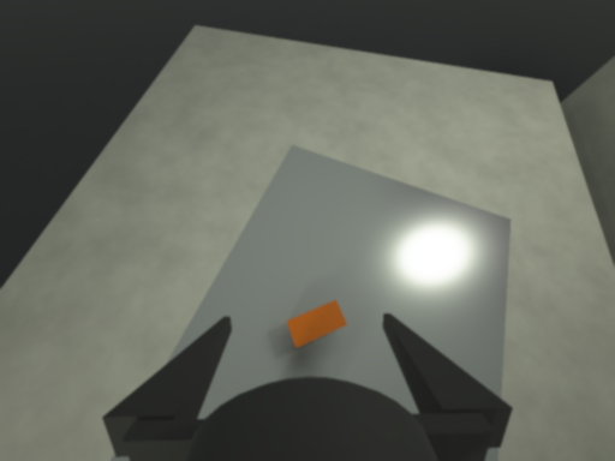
Q1. How far away does the block located at <316, 323> sit from the point where this was shot?
A. 19.4 cm
B. 41.4 cm
C. 28.3 cm
A1. C.

Q2. Work out how far point <521, 151> is from the camera's viewpoint.
A. 44.1 cm
B. 87.7 cm
A2. A.

Q3. For this image, determine the depth of point <204, 55>.
A. 53.1 cm
B. 114.2 cm
A3. A.

Q4. Depth to point <311, 85>, please.
A. 50.0 cm
B. 22.8 cm
A4. A.

Q5. Estimate how far from the lens point <286, 159> is.
A. 67.9 cm
B. 41.8 cm
A5. B.

Q6. the depth at point <4, 317>?
A. 14.7 cm
B. 30.1 cm
A6. B.

